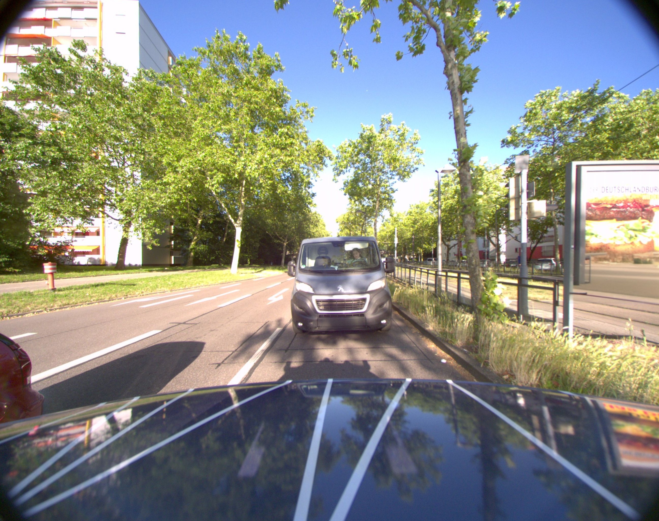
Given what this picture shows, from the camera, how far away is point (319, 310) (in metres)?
4.30

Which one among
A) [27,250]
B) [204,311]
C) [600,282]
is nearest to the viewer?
[600,282]

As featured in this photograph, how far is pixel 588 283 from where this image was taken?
316cm

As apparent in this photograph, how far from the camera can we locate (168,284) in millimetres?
14520

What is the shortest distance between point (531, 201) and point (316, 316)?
5715 mm

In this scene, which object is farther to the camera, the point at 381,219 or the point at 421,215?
the point at 421,215

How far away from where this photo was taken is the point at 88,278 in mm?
15827

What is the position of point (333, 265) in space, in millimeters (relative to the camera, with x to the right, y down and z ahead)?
(75, 65, 6347)

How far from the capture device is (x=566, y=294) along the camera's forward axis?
327cm

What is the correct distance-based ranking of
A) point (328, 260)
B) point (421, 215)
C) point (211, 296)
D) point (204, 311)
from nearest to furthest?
point (328, 260), point (204, 311), point (211, 296), point (421, 215)

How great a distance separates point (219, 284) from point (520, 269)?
17.4 m

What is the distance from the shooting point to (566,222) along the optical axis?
3.34 metres

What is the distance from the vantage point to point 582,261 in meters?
3.15

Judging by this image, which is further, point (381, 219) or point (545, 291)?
point (381, 219)

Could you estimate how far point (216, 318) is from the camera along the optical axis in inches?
286

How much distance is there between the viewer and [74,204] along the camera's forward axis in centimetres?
1414

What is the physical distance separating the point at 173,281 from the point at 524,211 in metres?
18.4

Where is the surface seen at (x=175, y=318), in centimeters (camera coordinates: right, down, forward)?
(-496, 177, 739)

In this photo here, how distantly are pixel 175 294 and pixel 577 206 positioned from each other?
15.5m

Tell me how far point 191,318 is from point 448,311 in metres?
7.70

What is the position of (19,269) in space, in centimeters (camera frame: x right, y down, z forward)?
(-1877, 39, 1396)

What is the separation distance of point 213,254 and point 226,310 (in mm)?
32357
